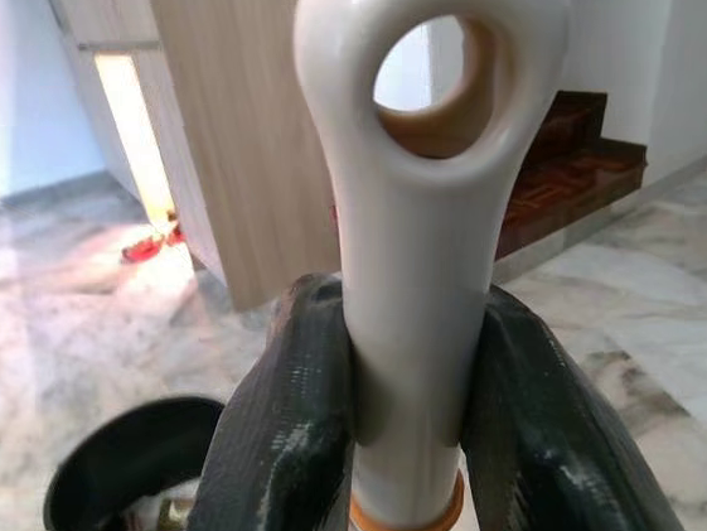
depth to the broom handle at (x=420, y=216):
6.0 cm.
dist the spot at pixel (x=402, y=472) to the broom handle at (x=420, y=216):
4.8 cm.
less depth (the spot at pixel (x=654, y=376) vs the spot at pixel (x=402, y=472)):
The spot at pixel (x=402, y=472).
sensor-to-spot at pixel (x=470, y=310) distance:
6.9 cm.
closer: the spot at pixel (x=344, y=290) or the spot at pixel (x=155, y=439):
The spot at pixel (x=344, y=290).
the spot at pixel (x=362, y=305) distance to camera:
6.9 cm.
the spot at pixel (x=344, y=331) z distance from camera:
7.2 cm.
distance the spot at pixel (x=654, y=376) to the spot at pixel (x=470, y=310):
120.6 cm.
